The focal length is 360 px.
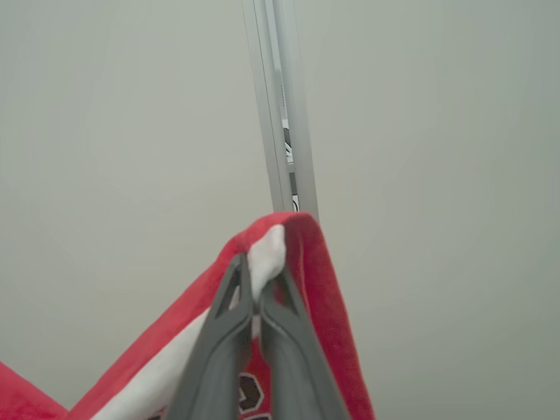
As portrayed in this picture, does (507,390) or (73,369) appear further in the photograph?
(73,369)

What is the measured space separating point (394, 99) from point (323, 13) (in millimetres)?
169

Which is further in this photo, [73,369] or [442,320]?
[73,369]

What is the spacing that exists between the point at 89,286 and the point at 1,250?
0.739 feet

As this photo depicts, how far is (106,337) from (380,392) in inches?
21.88

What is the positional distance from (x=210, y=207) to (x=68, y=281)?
0.360 metres

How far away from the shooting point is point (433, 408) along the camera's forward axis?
2.044 ft

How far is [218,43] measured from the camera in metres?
0.587

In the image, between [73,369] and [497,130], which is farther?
[73,369]

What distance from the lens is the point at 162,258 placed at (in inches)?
26.21

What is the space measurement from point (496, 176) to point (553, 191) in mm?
79

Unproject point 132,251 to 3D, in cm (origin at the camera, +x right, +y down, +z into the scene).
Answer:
(-28.8, 8.1, 67.4)

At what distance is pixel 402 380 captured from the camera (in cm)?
62.7

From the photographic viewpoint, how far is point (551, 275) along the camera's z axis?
1.814ft

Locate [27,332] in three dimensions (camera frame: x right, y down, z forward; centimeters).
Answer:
(-56.9, 27.6, 74.3)

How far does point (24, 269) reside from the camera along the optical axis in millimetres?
720

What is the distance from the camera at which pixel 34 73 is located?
2.108ft

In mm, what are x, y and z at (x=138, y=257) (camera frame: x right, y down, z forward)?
(-276, 92, 673)

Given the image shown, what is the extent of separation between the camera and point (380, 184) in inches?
23.12

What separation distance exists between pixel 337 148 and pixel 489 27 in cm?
26.0

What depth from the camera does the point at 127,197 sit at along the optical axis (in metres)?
0.658
